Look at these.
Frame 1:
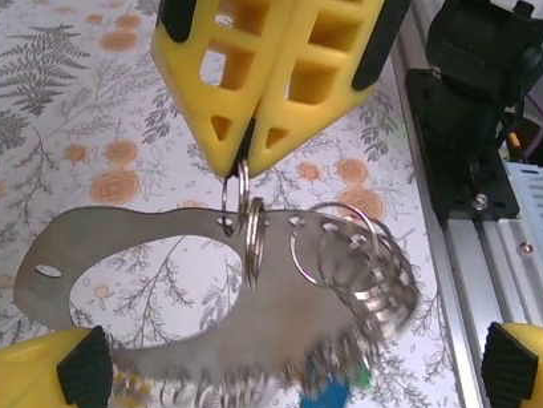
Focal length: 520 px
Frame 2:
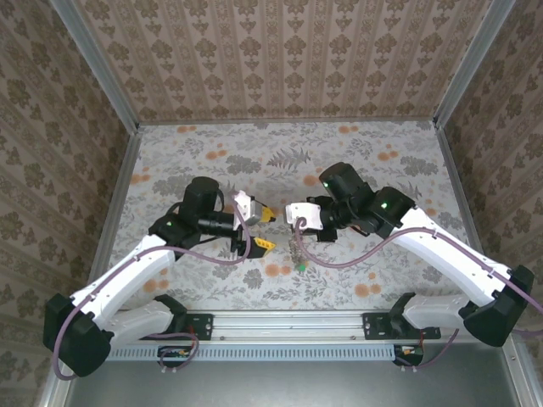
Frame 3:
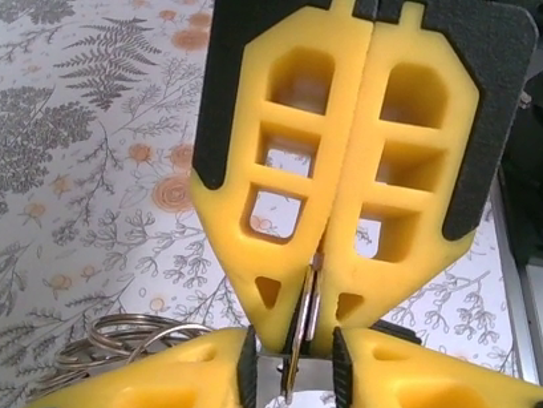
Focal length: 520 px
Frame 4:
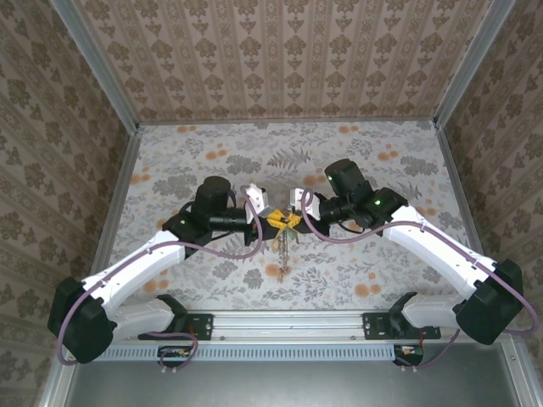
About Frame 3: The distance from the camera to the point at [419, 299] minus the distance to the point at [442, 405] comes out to 0.29 m.
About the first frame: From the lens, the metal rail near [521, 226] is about 0.43 m away.
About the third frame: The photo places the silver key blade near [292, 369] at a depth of 0.10 m.
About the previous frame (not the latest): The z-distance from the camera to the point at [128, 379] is 0.07 m.
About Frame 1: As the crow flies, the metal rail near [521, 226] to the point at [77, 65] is 0.45 m.
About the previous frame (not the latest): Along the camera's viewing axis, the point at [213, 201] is 0.09 m out.
